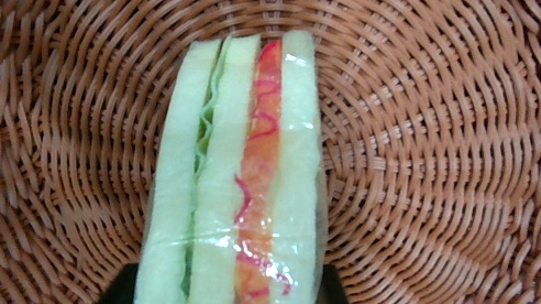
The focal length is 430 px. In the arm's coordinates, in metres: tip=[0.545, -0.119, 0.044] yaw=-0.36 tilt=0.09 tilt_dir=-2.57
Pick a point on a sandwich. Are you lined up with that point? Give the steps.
Sandwich: at (241, 205)
Going straight down, the gripper lands at: (240, 243)
Error right in the picture ≈ 0.008 m
Error up in the picture ≈ 0.045 m
Picture right, in the arm's axes = (cos(yaw), sin(yaw)) = (cos(-0.36), sin(-0.36)) = (0.936, -0.352)
Picture up, in the arm's axes = (-sin(yaw), cos(yaw)) = (0.352, 0.936)
Move = error right * picture right + error up * picture up = 0.008 * (0.936, -0.352) + 0.045 * (0.352, 0.936) = (0.023, 0.039) m
Target = tip + move = (0.545, -0.119) + (0.023, 0.039) = (0.568, -0.080) m
Length of the move = sqrt(0.023^2 + 0.039^2) = 0.045 m
Lined up (within 0.02 m)? 0.045 >= 0.02, so no
